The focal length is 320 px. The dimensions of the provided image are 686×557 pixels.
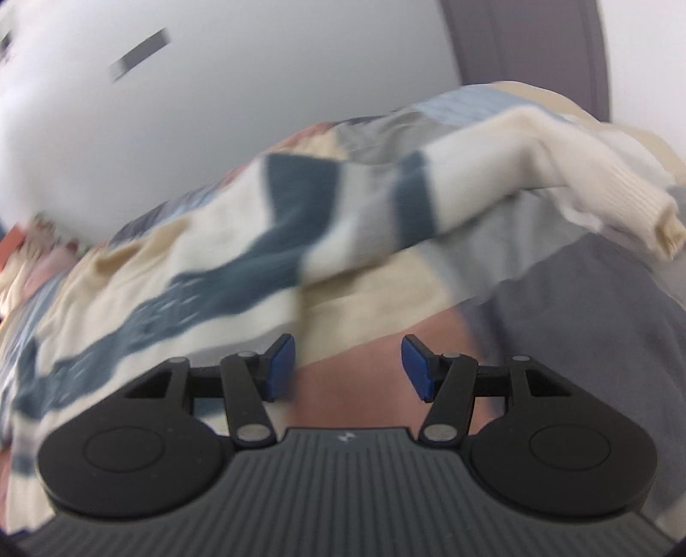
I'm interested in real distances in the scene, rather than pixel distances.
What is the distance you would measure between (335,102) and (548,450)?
1533mm

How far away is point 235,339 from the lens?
0.663ft

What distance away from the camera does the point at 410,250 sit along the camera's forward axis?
0.238m

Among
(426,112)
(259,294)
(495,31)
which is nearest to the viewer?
(259,294)

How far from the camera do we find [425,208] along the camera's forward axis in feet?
0.774

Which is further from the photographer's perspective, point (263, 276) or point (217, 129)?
point (217, 129)

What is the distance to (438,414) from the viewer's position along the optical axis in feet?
0.207

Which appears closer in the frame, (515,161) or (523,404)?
(523,404)

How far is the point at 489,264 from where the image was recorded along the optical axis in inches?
8.02

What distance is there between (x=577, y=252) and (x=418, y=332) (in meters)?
0.129

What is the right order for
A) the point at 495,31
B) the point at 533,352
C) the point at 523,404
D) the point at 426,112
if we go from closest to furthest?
1. the point at 523,404
2. the point at 533,352
3. the point at 426,112
4. the point at 495,31

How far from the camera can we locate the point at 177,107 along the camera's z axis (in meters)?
1.222

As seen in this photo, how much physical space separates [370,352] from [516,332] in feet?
0.285

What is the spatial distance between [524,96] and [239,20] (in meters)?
1.266

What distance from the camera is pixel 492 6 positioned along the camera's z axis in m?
0.811

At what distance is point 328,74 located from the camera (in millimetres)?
1273

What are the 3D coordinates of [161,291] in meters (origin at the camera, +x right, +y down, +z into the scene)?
(-0.199, 0.031, 0.303)

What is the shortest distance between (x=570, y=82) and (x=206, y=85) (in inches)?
56.98

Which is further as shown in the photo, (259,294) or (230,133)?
(230,133)

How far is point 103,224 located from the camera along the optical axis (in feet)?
4.809

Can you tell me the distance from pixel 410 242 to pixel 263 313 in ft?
0.389

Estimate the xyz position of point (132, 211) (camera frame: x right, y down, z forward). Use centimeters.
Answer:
(-119.0, -28.1, 146.9)

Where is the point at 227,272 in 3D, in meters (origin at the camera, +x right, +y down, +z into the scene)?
(-0.104, 0.009, 0.266)
